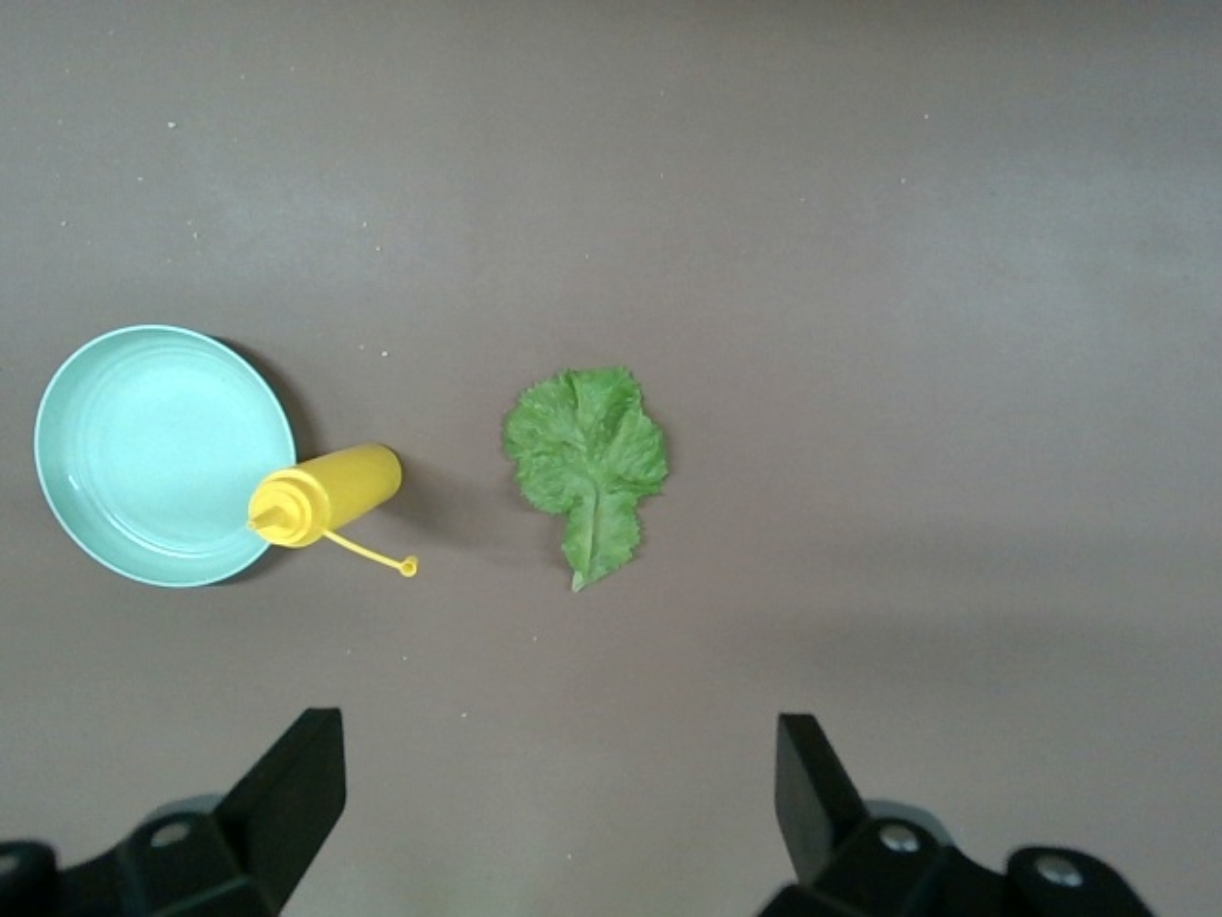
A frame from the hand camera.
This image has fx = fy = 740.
Which way should the yellow squeeze bottle at <329, 493> slide to reach the farther side edge of the photo, left or right? Format: JSON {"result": "right"}
A guess about which side of the crinkly green lettuce leaf the yellow squeeze bottle at <329, 493> is on turned out correct. Which side was guessed, left or right? Format: JSON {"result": "left"}
After a horizontal flip of this frame, like a selfie preview, where would the mint green plate at <136, 449> appear: left or right? Format: JSON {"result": "right"}
